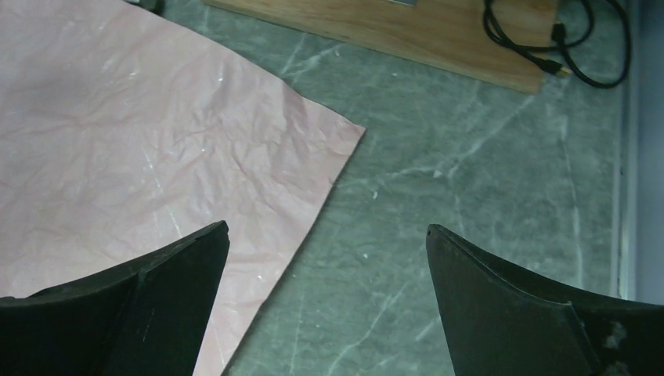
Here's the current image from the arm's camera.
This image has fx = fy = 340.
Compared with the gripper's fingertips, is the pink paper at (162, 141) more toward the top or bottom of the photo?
top

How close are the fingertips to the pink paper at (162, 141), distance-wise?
about 33.1 cm

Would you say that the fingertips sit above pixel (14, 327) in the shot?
yes

